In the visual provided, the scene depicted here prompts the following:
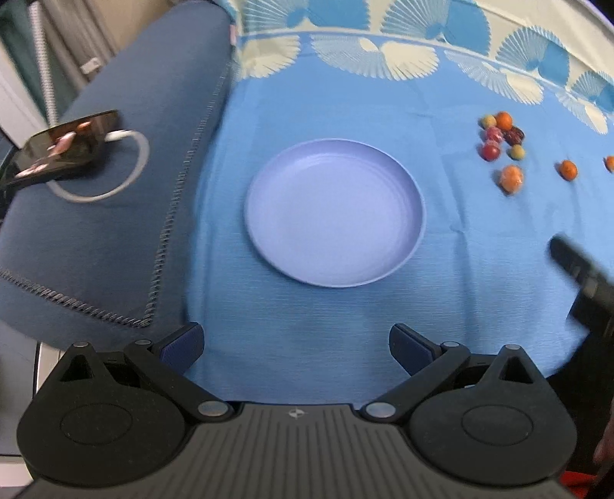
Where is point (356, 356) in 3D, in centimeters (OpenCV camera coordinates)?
(5.6, 9.9, 26.5)

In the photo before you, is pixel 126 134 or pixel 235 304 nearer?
pixel 126 134

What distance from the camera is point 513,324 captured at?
0.824ft

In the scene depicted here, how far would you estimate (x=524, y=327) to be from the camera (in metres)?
0.247

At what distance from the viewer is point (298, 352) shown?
271 millimetres

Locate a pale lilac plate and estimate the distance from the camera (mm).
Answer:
[406, 245], 292 mm

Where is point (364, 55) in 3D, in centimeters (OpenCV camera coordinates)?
(13.6, -41.4, 47.2)

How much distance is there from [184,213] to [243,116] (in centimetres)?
20.3

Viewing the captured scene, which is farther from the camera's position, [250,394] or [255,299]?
[255,299]

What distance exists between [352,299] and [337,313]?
2.2cm

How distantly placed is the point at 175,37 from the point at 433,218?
482mm

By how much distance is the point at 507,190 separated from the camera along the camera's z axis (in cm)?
32.0

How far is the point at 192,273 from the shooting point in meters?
0.299

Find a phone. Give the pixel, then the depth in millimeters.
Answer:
(65, 147), 194 millimeters

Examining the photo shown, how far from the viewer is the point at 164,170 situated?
11.28 inches

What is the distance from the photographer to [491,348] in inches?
9.68

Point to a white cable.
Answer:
(143,152)

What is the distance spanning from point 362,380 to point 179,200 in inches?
11.17

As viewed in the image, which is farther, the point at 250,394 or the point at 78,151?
the point at 250,394

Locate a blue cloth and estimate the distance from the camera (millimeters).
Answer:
(326, 345), 272 millimeters

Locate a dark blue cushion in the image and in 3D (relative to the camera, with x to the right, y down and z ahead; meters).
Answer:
[114, 230], at (-0.164, -0.023, 0.216)

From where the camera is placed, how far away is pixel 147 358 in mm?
79
